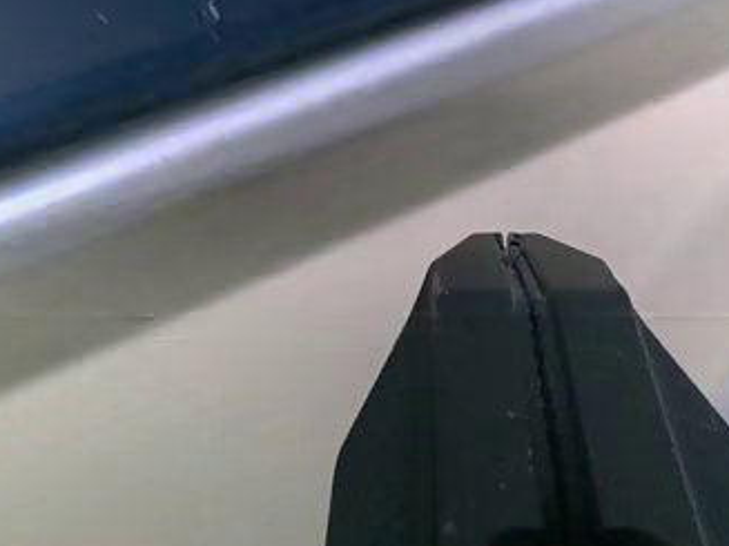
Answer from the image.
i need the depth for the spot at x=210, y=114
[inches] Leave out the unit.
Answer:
3.8
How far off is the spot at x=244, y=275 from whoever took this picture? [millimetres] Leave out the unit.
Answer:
111
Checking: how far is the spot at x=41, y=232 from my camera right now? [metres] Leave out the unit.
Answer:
0.099
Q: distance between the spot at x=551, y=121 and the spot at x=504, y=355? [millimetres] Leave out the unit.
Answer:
61
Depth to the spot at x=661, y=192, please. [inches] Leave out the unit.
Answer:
4.9
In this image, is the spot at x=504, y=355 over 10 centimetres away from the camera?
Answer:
no
